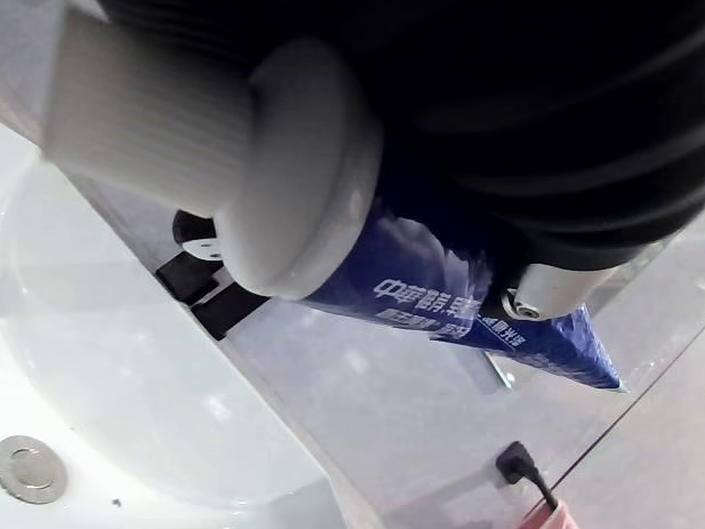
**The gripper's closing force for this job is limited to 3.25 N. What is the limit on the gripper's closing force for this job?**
The closing force is limited to 3.25 N.

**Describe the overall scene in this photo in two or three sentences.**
A blue tube with a large white cap is held up close to the camera, next to a big black ribbed object. Below it is a pale grey surface beside a glossy white basin with a round metal drain. A few small items, including something black and something pink, sit on or near the grey surface.

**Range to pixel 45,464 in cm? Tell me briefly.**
Roughly 23.3 cm from the viewpoint.

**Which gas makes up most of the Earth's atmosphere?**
Nitrogen makes up most of the Earth's atmosphere.

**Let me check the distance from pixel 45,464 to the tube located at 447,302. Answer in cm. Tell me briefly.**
About 30.1 cm apart.

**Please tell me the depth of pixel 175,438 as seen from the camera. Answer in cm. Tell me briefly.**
Somewhere near 29.4 cm.

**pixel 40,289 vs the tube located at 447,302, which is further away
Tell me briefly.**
Pixel 40,289, I'd say.

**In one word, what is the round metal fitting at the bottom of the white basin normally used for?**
Draining

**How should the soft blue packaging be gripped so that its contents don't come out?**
Gently, without squeezing hard.

